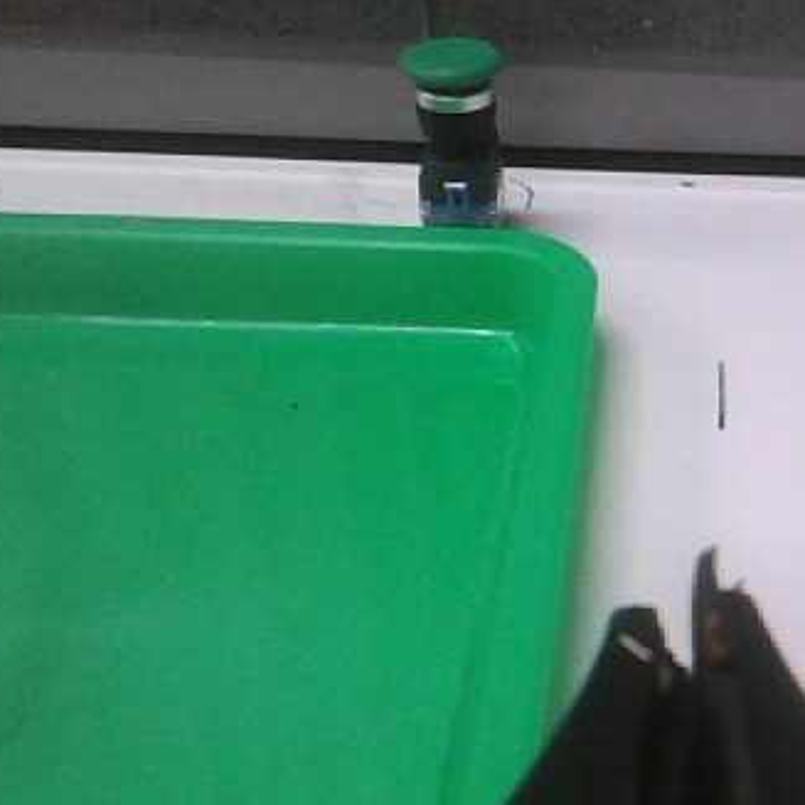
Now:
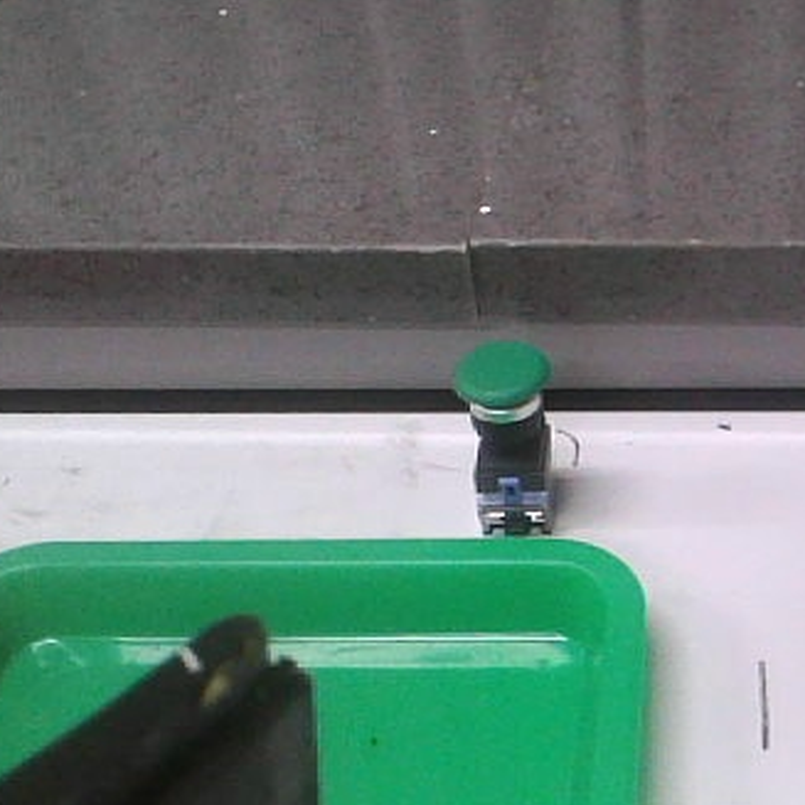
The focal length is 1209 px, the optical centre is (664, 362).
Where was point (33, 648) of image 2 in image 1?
out of view
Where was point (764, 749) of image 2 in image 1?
[721, 429]
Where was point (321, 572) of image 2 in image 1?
[244, 246]
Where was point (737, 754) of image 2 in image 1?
[689, 433]
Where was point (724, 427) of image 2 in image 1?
[688, 184]
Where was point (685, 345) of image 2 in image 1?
[650, 94]
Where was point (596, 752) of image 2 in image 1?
[536, 395]
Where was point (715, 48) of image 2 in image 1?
out of view
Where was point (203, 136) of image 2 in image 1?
out of view
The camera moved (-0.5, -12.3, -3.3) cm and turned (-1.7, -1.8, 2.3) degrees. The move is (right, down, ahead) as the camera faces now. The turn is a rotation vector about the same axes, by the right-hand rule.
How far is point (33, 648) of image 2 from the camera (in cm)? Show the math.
Same point in image 1: out of view, so can't triangulate
Estimated depth ≈ 45.5 cm
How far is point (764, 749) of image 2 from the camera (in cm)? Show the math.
Same point in image 1: (721, 429)
Lens distortion: small
With the camera's turn undone = (721, 429) rotated by (1.7, 1.8, -2.3) degrees = (761, 390)
Shift in y = 390 − 749 = -359 px
Pixels from centre = 390 − 362 = 28 px
Depth = (focal length × move down − pixels from centre × move ahead) / shift = (1209 × (-12.3) − 28 × (-3.3)) / (-359) = (-14870.7 − (-92.4)) / (-359) = -14778.3 / (-359) = 41.2 cm
